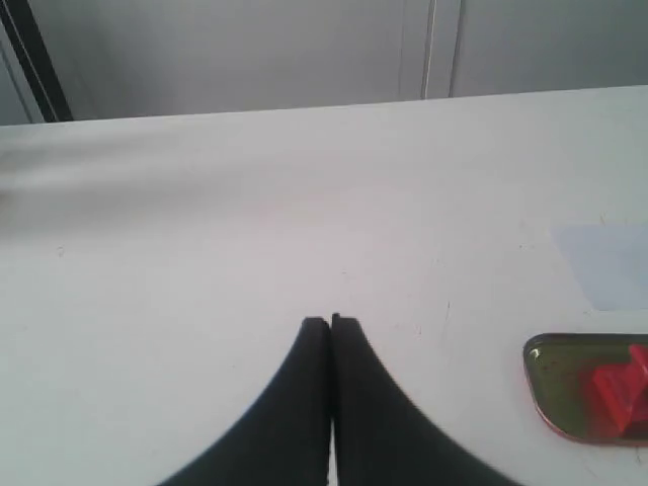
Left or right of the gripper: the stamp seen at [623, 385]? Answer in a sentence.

In this image, the stamp seen at [623, 385] sits on the gripper's right.

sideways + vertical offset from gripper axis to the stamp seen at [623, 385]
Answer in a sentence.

Aligning the claw with the stamp seen at [623, 385] in gripper coordinates takes 19.7 cm right and 14.7 cm down.

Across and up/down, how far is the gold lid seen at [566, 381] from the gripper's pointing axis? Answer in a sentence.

To center the gold lid seen at [566, 381] on the tool axis, the gripper moves 17.0 cm right and 15.8 cm down.

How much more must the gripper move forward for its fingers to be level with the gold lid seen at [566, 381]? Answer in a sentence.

Only counting the approach direction, the gold lid seen at [566, 381] is forward of the fingertip plane by 19.1 cm.

